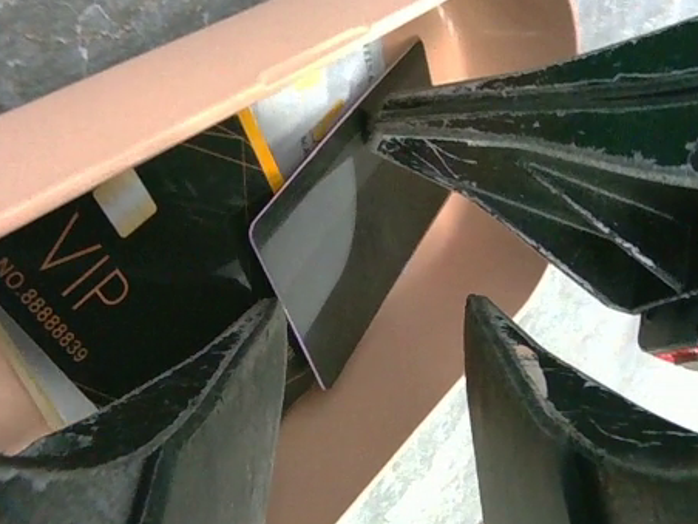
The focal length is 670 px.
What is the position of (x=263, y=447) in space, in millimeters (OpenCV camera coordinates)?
(-15, 32, 118)

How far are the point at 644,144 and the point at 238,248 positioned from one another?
0.269ft

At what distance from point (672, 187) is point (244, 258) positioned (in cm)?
9.1

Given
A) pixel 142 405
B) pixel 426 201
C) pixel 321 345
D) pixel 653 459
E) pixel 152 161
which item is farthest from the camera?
pixel 426 201

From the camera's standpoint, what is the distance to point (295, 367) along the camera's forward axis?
16.7 centimetres

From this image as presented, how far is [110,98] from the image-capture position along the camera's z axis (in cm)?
10.2

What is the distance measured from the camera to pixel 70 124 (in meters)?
0.10

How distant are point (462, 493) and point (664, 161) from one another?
0.23 meters

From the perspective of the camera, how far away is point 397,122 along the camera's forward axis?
0.15m

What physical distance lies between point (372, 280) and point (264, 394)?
6.8 cm

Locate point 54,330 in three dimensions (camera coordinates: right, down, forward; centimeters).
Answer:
(-4.9, 1.1, 11.5)

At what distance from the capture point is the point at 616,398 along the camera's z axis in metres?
0.09

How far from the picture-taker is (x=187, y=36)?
4.84 inches

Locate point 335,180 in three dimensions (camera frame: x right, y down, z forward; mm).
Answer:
(-3, -20, 159)

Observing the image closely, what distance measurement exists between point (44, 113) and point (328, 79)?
7.3cm

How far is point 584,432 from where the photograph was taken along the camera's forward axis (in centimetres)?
7.4

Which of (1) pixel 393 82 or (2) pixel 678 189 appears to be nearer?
(2) pixel 678 189

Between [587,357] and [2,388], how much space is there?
0.34m

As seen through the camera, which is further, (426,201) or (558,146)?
(426,201)

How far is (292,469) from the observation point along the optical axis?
0.16m

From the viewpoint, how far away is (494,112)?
14.0 centimetres

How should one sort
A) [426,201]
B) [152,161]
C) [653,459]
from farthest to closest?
1. [426,201]
2. [152,161]
3. [653,459]

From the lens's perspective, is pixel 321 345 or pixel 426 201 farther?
pixel 426 201
